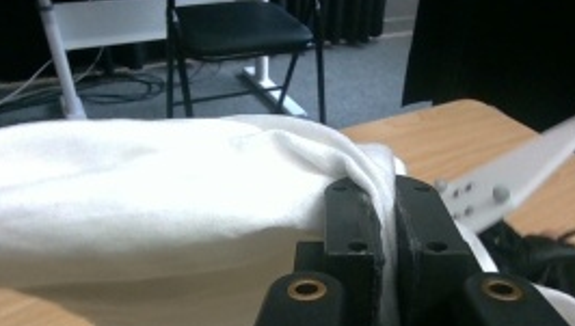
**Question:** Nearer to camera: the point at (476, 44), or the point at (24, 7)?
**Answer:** the point at (476, 44)

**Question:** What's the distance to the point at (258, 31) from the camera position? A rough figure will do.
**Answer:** roughly 1.4 m

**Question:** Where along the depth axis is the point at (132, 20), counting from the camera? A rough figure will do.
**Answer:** roughly 1.8 m

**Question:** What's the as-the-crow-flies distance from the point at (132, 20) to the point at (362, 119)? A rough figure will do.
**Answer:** roughly 0.9 m

